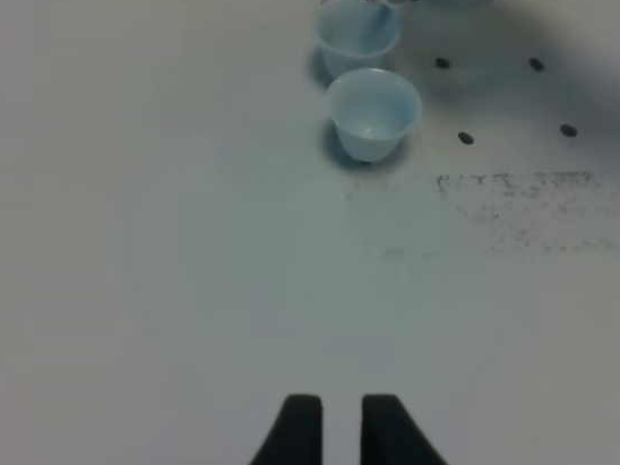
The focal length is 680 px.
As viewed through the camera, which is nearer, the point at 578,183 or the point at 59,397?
the point at 59,397

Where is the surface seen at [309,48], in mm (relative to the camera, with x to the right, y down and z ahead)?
(0, -130, 488)

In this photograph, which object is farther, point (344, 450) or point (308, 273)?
point (308, 273)

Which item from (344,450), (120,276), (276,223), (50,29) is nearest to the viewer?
(344,450)

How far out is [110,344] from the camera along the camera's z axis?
0.35m

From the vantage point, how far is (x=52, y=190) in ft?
1.32

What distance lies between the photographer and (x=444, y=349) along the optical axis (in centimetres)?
36.3

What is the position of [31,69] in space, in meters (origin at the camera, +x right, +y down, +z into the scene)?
(-0.179, -0.104, 0.453)

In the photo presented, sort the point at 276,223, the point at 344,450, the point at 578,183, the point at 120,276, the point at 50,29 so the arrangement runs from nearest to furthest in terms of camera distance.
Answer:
the point at 344,450
the point at 120,276
the point at 276,223
the point at 578,183
the point at 50,29

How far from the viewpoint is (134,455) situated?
319mm

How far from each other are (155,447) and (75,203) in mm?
152

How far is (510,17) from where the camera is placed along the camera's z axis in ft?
1.73

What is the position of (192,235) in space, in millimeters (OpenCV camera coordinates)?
(-66, 2, 391)

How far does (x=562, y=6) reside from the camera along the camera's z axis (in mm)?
540

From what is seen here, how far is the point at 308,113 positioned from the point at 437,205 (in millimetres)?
106

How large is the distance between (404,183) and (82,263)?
0.19 metres

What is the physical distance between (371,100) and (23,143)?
0.21 m

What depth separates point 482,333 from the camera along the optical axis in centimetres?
37.1

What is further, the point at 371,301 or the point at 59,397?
the point at 371,301

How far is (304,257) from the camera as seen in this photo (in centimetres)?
38.9

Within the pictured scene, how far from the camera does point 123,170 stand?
1.357 ft

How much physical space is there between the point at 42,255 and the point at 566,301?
0.954ft

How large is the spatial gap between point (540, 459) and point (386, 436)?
0.26m
